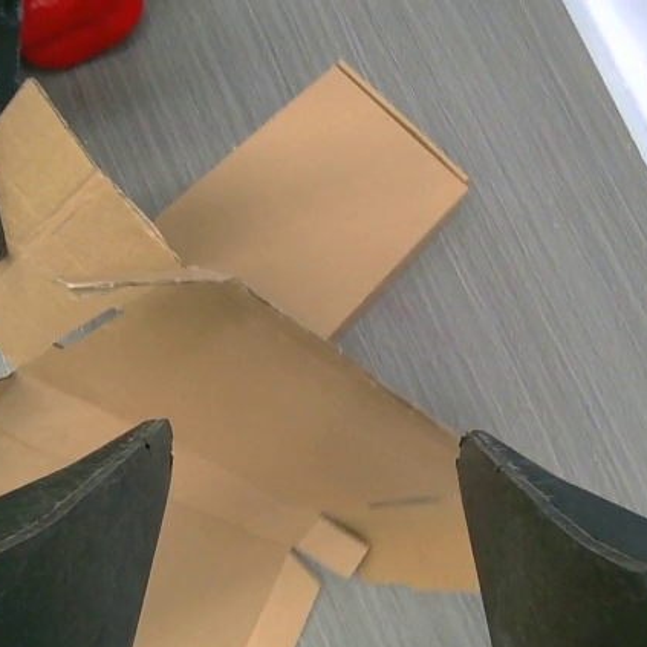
Moving sideways, through which edge could the red pepper at <65, 31> leave the frame only after the longer trip: right or left?
Answer:
Right
For a person standing where the camera is and facing the same way, which hand, right or left, is farther from the red pepper at <65, 31>?
Answer:
Right
